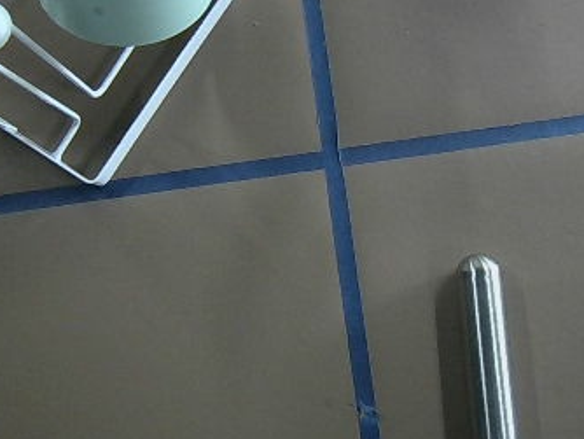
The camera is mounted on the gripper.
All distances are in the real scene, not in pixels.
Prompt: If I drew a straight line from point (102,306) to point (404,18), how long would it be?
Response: It's about 22 cm.

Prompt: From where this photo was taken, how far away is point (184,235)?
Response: That's 44 cm.

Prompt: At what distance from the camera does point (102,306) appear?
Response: Approximately 44 cm.

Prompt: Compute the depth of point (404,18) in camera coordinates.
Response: About 43 cm from the camera.

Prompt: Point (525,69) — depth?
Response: It's 42 cm away.

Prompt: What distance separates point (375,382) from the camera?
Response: Point (375,382) sits about 42 cm away.

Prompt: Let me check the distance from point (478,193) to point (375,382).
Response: Roughly 11 cm in a straight line.

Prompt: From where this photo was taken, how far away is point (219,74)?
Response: About 44 cm from the camera.

